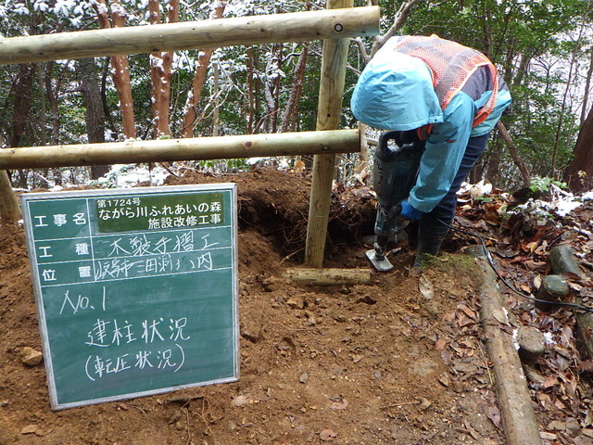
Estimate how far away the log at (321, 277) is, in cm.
218.0
